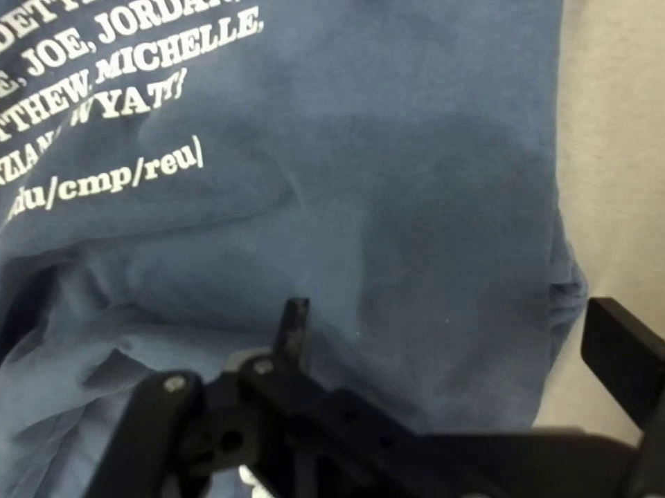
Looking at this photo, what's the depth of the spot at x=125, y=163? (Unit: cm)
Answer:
around 20.9cm
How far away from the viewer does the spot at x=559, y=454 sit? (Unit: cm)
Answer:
around 8.9cm
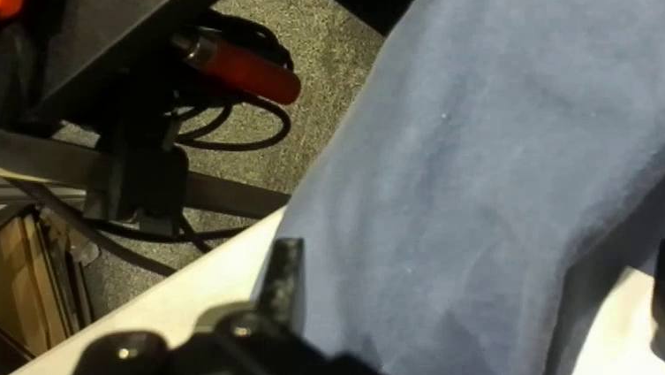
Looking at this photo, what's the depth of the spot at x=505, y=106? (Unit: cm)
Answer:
around 18.6cm
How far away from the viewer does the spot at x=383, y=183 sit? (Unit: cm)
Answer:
around 20.8cm
